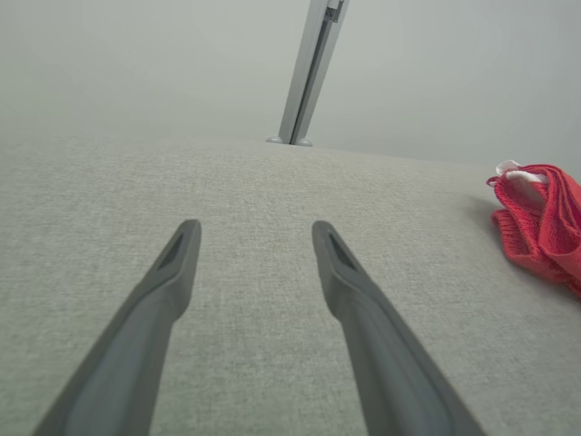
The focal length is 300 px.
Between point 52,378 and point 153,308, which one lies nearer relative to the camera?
point 153,308

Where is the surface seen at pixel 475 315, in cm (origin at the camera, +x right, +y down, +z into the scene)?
(11.1, 5.8, 18.5)

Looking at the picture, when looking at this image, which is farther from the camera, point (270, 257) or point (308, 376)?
point (270, 257)

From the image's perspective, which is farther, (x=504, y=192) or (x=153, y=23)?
(x=153, y=23)

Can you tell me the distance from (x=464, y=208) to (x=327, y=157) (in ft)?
0.473

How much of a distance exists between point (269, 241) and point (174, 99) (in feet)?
1.509

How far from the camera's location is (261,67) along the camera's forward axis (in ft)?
1.727

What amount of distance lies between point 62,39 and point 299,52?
0.402 metres

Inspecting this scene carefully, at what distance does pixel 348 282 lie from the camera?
0.257 feet

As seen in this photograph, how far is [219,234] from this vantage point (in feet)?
0.608

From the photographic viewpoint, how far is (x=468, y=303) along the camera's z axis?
19.2 centimetres

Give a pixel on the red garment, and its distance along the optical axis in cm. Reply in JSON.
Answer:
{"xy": [575, 236], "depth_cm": 20.8}

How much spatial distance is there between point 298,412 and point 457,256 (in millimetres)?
168

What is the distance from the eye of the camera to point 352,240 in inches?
8.35

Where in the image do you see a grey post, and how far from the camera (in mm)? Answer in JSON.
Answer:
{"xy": [311, 66], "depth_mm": 564}

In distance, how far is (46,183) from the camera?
186 millimetres

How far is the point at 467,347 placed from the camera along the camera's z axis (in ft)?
0.546

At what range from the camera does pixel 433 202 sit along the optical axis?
0.954ft

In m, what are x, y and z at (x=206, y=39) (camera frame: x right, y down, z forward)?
(-0.143, -0.304, 0.477)
